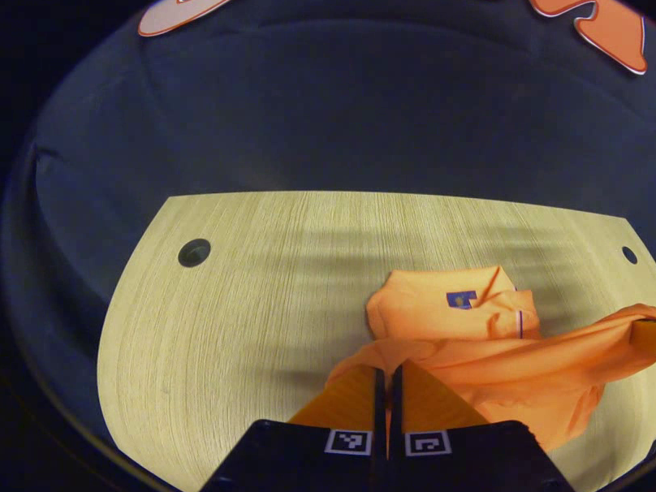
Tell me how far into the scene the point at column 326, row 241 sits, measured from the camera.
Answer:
34.3 cm.
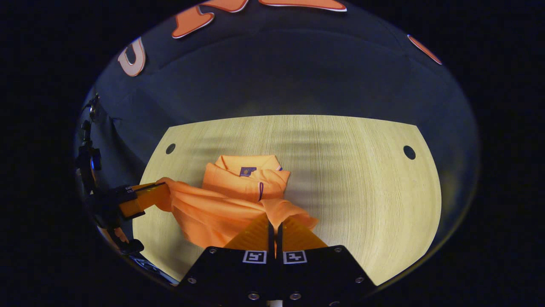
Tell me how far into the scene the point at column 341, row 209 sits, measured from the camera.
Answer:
23.4 cm.
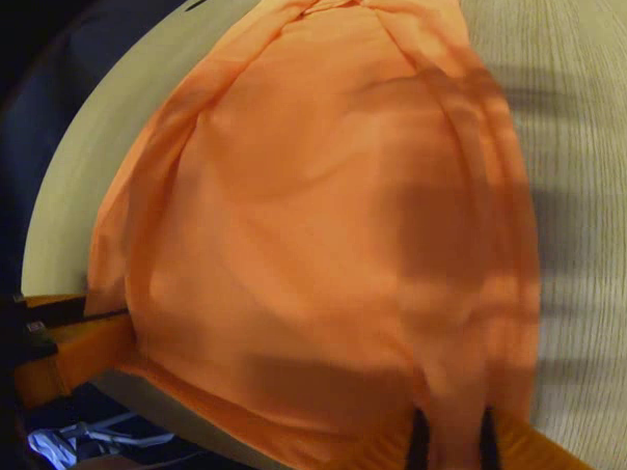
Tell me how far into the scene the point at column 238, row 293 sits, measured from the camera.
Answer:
17.3 cm.
